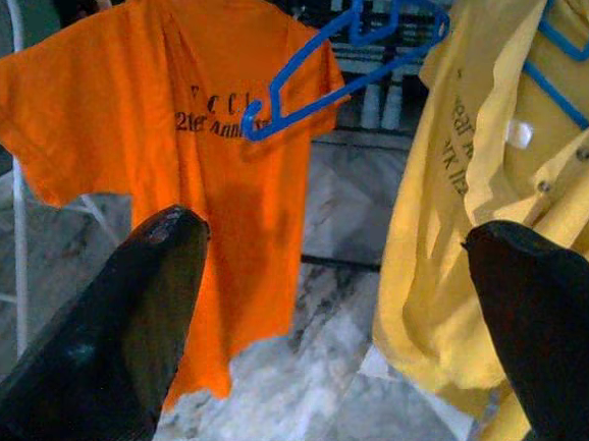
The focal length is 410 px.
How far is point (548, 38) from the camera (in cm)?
36.7
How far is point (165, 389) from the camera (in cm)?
7.9
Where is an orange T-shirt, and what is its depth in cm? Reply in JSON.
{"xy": [183, 186], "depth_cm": 46.1}
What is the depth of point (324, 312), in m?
1.013
